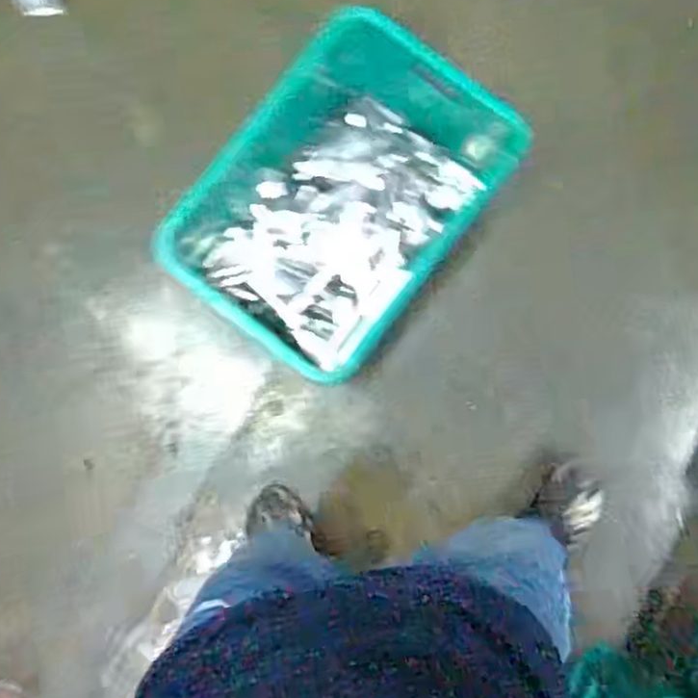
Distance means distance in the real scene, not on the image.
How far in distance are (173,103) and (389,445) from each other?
90.2 cm

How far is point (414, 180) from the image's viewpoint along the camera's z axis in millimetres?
1482

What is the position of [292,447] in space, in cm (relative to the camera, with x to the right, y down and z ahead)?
(-11.7, 20.2, 156.8)

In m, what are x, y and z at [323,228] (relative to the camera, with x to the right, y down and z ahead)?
(-0.048, -0.230, 1.439)

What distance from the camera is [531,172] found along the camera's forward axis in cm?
126.1

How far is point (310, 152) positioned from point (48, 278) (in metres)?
0.69

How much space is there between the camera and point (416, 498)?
151.2 cm

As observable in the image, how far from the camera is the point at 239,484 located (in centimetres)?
156.3

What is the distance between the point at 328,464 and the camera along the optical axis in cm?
155.9

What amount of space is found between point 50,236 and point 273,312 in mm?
603

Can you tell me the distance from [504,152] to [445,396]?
0.46 m

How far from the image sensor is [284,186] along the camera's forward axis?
141.0cm

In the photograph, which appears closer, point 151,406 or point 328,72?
point 328,72

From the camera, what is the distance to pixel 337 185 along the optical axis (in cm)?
146.7

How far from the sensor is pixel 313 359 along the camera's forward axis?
145.5 centimetres

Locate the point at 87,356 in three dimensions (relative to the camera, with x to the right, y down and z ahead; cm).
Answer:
(-57.7, 1.7, 167.3)

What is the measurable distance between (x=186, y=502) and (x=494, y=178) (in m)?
0.88

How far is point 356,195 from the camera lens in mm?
1463

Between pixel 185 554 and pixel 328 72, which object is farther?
pixel 185 554

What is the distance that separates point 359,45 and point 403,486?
84.4 centimetres

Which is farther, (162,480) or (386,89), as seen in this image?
(162,480)
